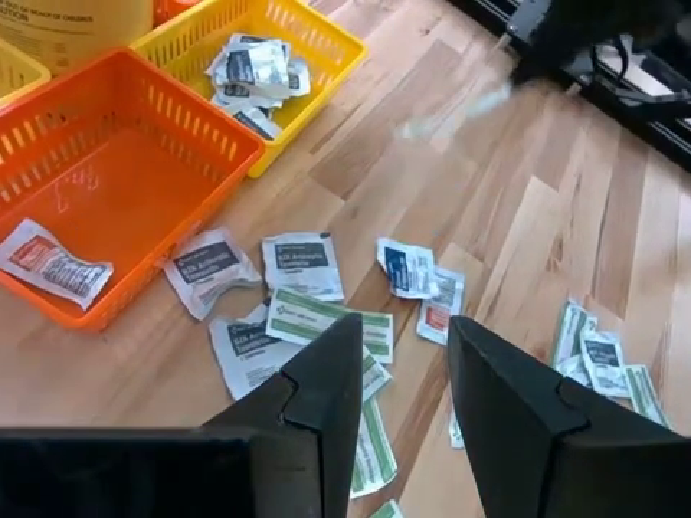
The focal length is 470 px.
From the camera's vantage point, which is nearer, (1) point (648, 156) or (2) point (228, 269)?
(2) point (228, 269)

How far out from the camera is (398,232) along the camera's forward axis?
373 millimetres

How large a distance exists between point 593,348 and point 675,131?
395mm

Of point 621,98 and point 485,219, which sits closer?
point 485,219

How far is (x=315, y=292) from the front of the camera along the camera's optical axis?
1.042ft

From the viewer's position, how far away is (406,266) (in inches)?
13.95

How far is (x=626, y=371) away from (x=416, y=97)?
1.049 feet

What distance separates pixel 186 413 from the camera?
0.848 ft

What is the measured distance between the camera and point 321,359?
0.081 meters

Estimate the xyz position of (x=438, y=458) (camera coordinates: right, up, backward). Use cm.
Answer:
(5.9, -12.6, -29.1)

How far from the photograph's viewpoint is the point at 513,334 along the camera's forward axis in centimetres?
36.0

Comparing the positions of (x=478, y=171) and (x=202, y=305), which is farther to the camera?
(x=478, y=171)

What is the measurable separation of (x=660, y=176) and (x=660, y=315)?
0.741 ft

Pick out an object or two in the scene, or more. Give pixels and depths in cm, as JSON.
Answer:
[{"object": "single red-printed packet", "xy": [51, 264], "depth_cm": 27.0}, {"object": "orange basket", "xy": [118, 144], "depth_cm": 32.3}]

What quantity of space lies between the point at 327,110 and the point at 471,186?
0.149 m

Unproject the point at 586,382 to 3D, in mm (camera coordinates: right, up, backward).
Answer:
(189, -97, -355)

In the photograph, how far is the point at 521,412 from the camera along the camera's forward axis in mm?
67

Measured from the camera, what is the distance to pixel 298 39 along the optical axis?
40.1cm
